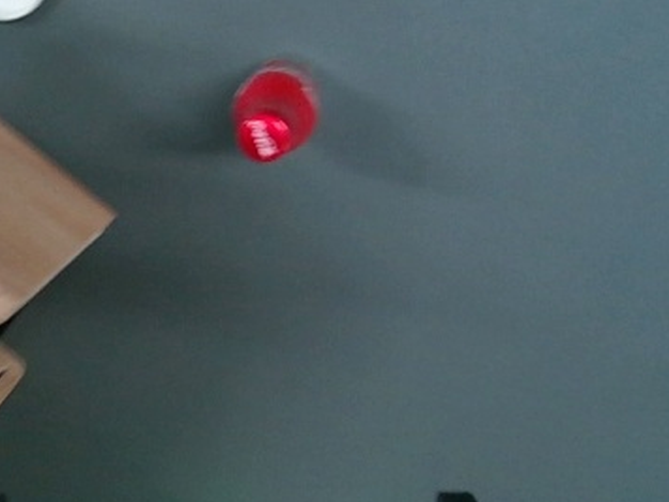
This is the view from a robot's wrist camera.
The spot at pixel (179, 173) has a depth from the camera of 58.0 centimetres.
The spot at pixel (269, 0) has a depth from the camera of 53.7 centimetres.
The spot at pixel (406, 369) has a depth from the camera of 64.3 centimetres.
The spot at pixel (626, 40) has a depth from the camera of 55.3 centimetres.
